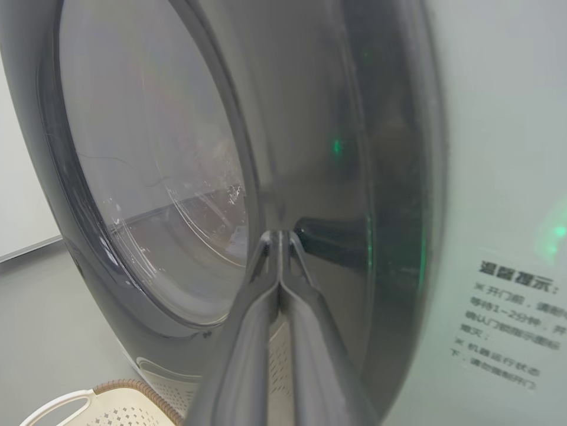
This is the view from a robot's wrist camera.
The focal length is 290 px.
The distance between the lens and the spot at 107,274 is 32.7 cm.
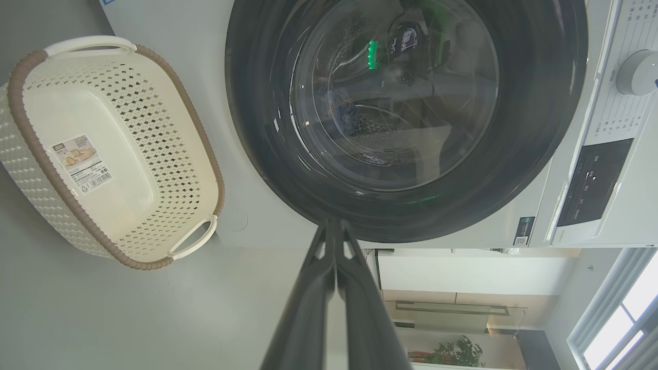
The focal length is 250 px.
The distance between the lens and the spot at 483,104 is 35.9 cm.
